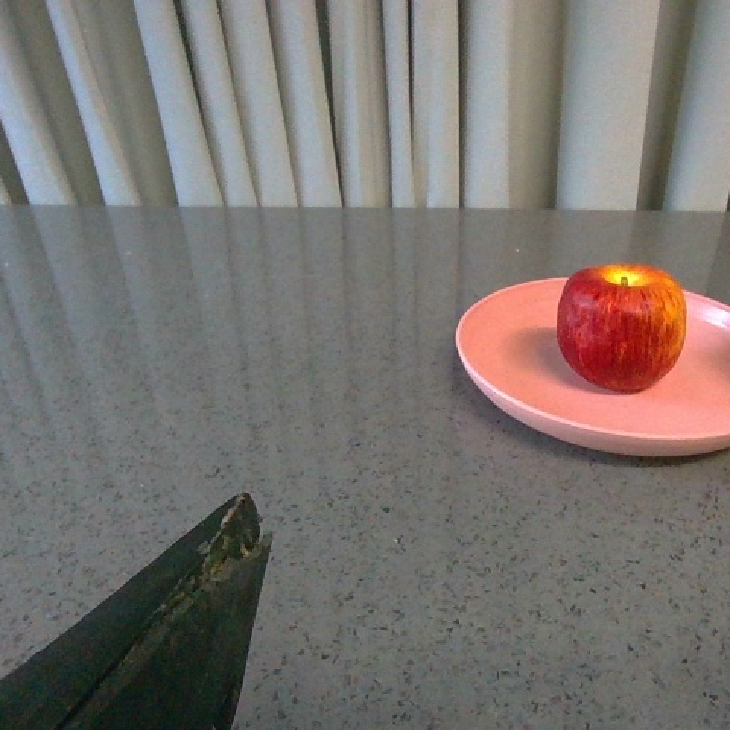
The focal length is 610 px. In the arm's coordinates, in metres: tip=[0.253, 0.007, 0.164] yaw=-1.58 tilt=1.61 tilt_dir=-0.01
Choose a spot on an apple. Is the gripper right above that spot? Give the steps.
Apple: pixel (621, 320)
Going straight down, the gripper lands: below the image
Offset right in the image ≈ 0.082 m
Offset up in the image ≈ 0.209 m
Image right, in the arm's axes = (cos(yaw), sin(yaw)) = (cos(-1.58), sin(-1.58)) = (-0.009, -1.000)
Image up, in the arm's axes = (-sin(yaw), cos(yaw)) = (1.000, -0.009)
Move = offset right × image right + offset up × image up = 0.082 × (-0.009, -1.000) + 0.209 × (1.000, -0.009) = (0.208, -0.084) m
Goal = tip + move = (0.253, 0.007) + (0.208, -0.084) = (0.461, -0.077) m
Length of the move = √(0.208² + (-0.084)²) = 0.224 m
Lined up (within 0.02 m)? 0.224 ≥ 0.02, so no
